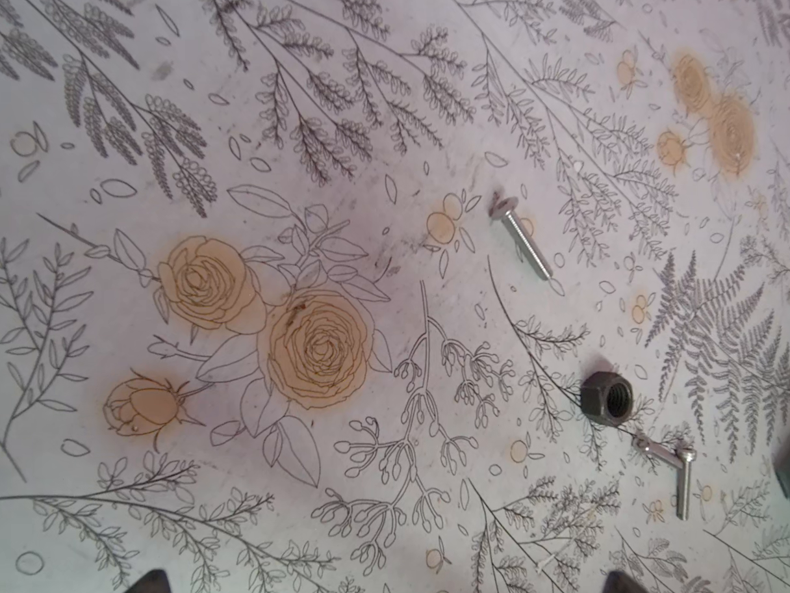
If the silver screw seen at (503, 205) were slid right in the camera's view with the gripper held still, would the two get closer?
A: yes B: no
=> B
Which of the gripper's sides, right or left, faces away from the silver screw seen at (503, 205) from the wrist camera's view?
A: right B: left
=> B
Say someone nudges the black nut seen at (607, 397) straight away from the middle of the picture. Would it slide left or right?
A: right B: left
=> A
